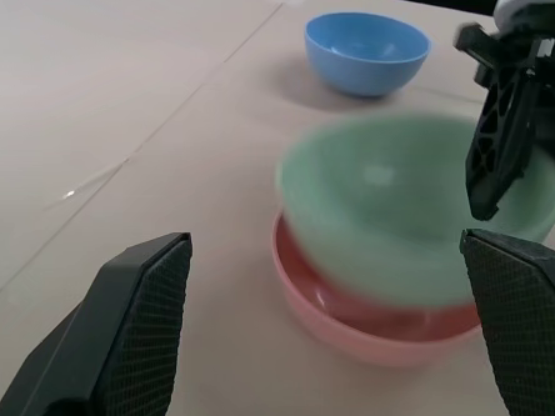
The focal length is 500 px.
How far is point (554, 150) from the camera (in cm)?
24.8
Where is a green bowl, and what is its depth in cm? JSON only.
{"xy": [373, 189], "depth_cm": 31.2}
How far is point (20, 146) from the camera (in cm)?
42.1
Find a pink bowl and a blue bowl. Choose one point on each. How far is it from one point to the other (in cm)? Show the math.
Pink bowl: at (364, 336), depth ≈ 22.7 cm
Blue bowl: at (345, 58), depth ≈ 46.7 cm
Gap in the image plane ≈ 20.1 cm
Depth gap = 46.7 − 22.7 = 24.0 cm
Straight-line distance = √(gap in the image plane² + depth gap²) = √(20.1² + 24.0²) = 31.3 cm
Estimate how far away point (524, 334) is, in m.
0.077
